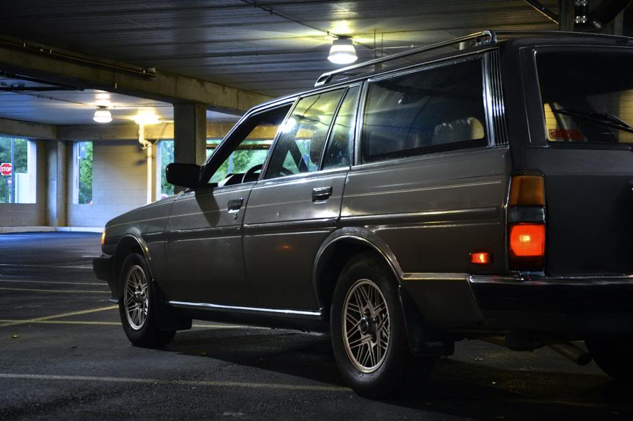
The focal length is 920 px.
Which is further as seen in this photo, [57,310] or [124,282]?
[57,310]

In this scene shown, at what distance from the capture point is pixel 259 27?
56.4 feet

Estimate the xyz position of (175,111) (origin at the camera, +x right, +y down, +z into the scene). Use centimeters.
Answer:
(-386, -270, 2516)

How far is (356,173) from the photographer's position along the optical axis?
5375mm

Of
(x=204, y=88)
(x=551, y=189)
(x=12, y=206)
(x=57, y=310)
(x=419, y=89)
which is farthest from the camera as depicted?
(x=12, y=206)

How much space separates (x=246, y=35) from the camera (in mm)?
18047

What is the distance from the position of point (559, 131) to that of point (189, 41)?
14.9m

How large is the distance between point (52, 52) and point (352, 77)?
1474 cm

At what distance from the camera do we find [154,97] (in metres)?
23.7

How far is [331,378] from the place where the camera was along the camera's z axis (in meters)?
5.98

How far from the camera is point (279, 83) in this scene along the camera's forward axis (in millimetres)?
25078

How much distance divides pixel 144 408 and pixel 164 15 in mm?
12014

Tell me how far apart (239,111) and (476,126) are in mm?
22548

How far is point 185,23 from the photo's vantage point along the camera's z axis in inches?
662

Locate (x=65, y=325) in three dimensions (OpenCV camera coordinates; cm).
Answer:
(-240, 111, 880)

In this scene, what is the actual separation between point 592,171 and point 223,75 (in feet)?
65.4

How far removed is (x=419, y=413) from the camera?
4.88 m

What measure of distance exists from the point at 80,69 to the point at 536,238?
57.8ft

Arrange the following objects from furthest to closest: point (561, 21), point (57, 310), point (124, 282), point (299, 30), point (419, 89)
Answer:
1. point (299, 30)
2. point (561, 21)
3. point (57, 310)
4. point (124, 282)
5. point (419, 89)

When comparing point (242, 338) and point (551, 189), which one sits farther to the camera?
point (242, 338)

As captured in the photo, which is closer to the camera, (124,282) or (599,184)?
(599,184)

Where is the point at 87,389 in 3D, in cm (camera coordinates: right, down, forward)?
(-140, 109, 562)

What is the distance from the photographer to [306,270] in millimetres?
5633
